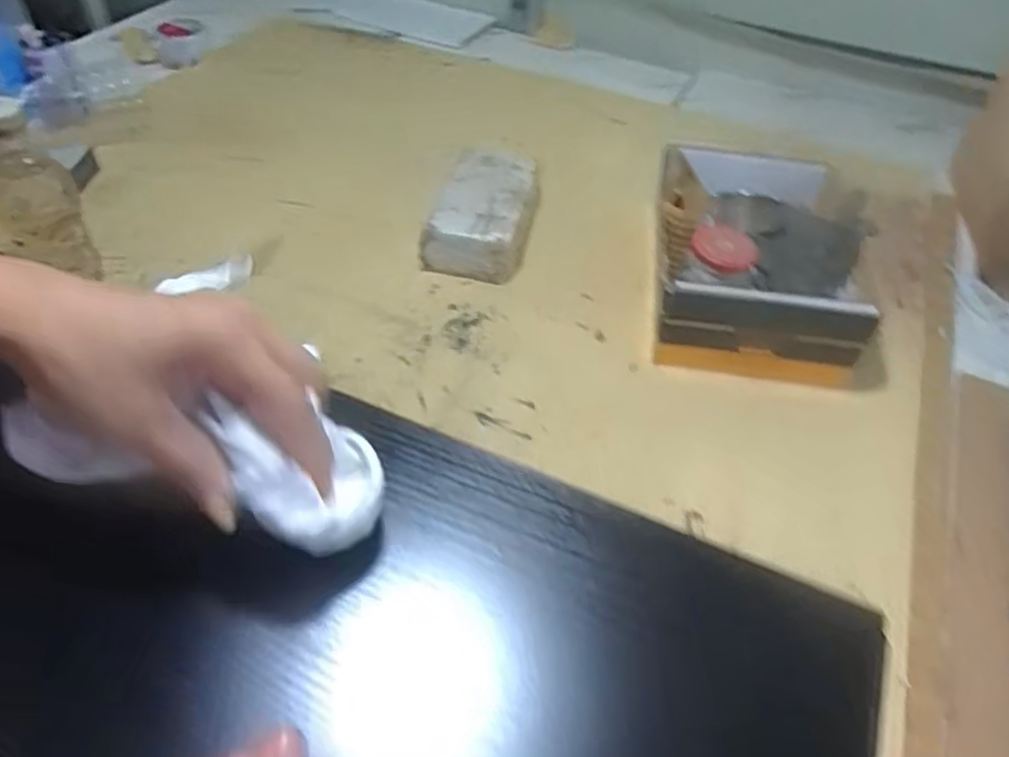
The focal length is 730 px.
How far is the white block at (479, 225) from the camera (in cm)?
89.8
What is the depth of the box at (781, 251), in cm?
82.9
